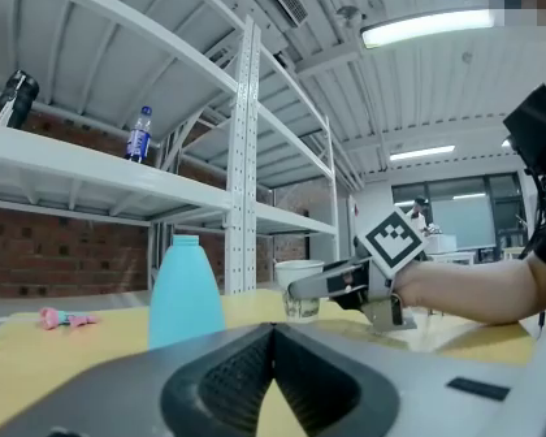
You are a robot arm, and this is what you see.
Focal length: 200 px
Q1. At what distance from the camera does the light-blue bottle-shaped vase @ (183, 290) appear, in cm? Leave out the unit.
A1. 16.0

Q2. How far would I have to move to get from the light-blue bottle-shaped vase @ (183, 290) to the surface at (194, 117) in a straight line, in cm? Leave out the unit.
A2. 87.9

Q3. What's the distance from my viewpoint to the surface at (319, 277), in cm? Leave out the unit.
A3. 24.7

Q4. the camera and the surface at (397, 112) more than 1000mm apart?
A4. yes

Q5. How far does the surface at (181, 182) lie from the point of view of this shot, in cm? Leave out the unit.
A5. 42.3

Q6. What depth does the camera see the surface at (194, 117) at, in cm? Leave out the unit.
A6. 81.0

